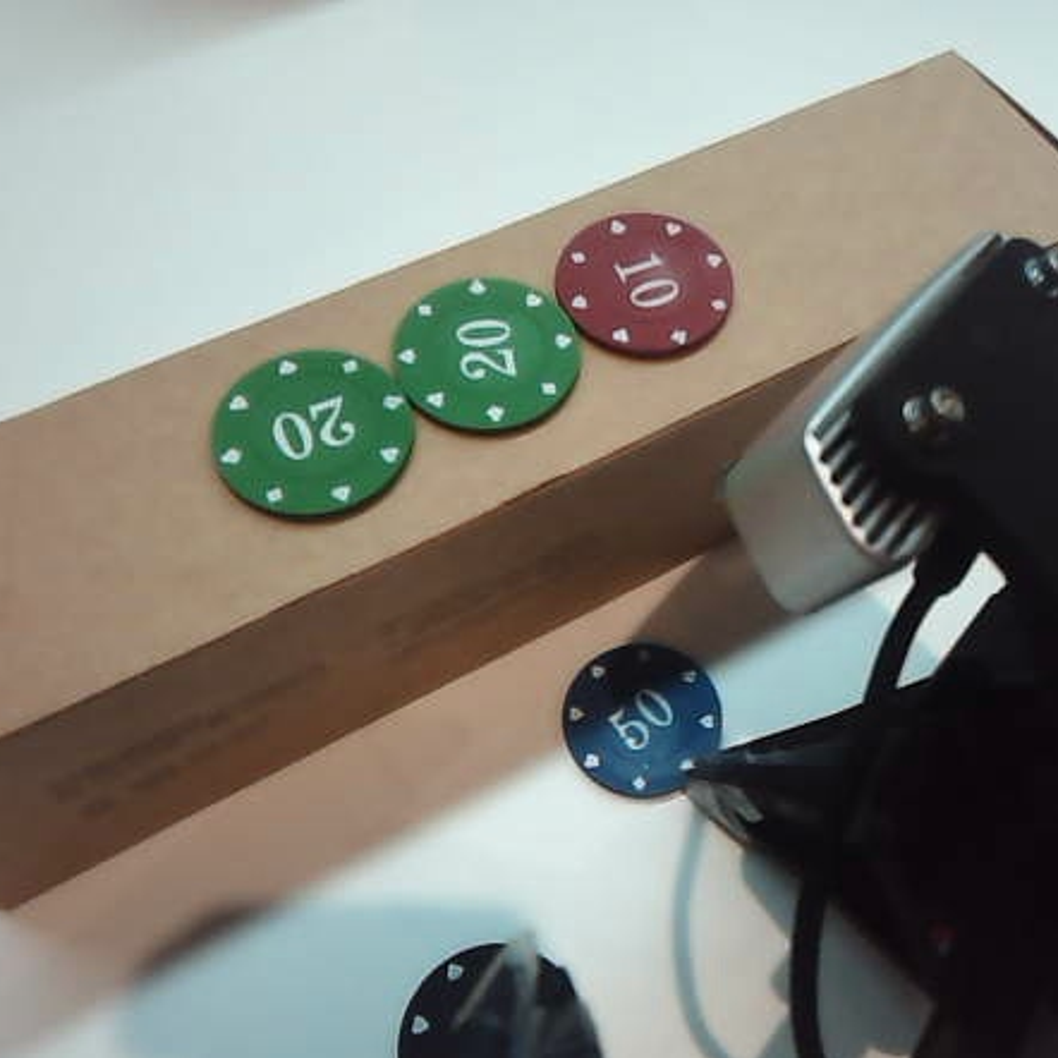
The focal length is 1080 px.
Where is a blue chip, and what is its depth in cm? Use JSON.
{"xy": [642, 721], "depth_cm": 26.2}
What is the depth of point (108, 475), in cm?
21.0
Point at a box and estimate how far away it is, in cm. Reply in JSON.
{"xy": [132, 525], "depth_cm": 20.5}
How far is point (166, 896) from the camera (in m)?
0.24
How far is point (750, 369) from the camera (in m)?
0.23
